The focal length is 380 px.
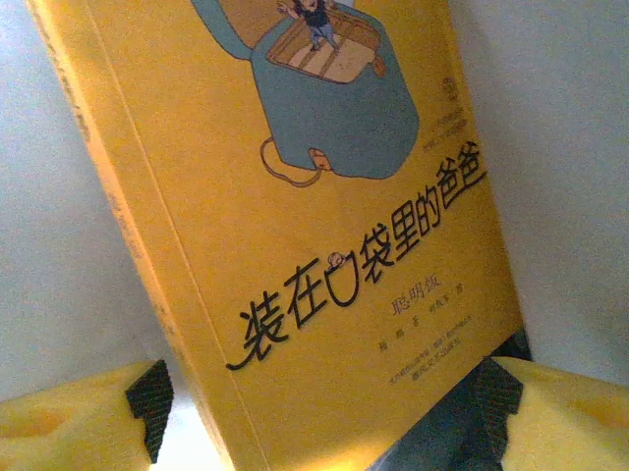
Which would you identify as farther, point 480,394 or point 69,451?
point 480,394

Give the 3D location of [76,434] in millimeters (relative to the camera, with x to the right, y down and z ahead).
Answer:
(-39, 32, 61)

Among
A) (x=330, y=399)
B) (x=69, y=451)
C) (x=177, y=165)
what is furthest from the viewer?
(x=330, y=399)

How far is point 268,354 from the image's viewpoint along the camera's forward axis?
91mm

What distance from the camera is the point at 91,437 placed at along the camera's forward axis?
0.209ft

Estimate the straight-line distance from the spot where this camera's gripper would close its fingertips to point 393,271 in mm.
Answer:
35

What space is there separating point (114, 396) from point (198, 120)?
5.7cm

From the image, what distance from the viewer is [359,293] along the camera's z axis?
0.103 metres

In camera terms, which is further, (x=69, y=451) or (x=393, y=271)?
(x=393, y=271)

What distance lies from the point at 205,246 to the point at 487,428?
78 millimetres

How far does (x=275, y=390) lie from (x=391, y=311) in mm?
39

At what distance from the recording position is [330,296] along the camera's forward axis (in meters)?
0.099

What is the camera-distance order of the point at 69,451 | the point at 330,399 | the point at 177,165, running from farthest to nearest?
the point at 330,399
the point at 177,165
the point at 69,451

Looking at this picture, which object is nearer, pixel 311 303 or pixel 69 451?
pixel 69 451

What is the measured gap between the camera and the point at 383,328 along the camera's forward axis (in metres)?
0.108

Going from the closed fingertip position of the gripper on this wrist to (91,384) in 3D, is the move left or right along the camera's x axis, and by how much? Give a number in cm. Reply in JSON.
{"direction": "left", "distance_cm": 4.8}

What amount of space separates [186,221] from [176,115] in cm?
2.2

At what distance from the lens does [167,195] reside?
7.8cm

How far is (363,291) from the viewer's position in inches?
4.09

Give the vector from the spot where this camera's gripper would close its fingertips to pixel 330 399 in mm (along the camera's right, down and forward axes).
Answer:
(2, 9, 7)

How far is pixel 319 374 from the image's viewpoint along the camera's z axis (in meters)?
0.099

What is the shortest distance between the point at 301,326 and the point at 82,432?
0.049 metres

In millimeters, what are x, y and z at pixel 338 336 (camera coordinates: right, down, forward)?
(5, 26, 101)

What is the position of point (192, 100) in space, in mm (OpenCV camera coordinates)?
(-26, -28, 80)

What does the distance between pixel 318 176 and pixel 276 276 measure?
0.088 ft

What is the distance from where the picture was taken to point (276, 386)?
0.304ft
